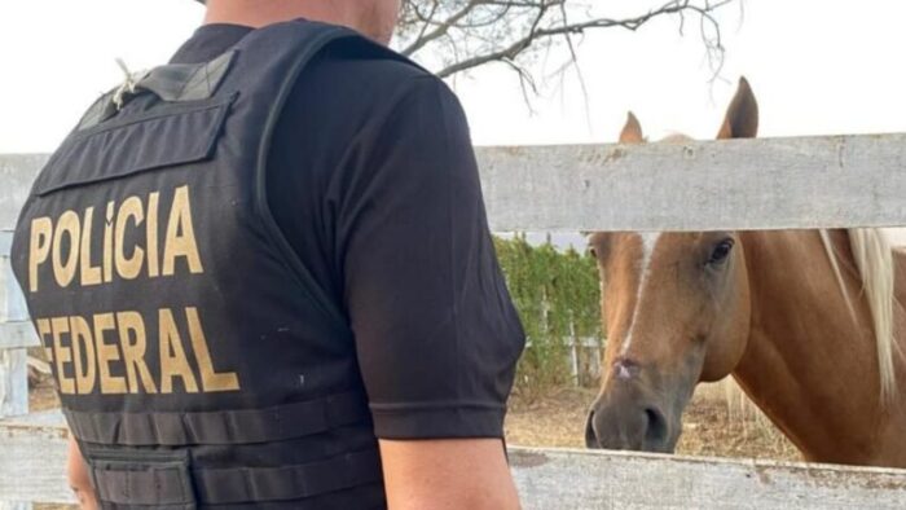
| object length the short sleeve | 0.27 m |
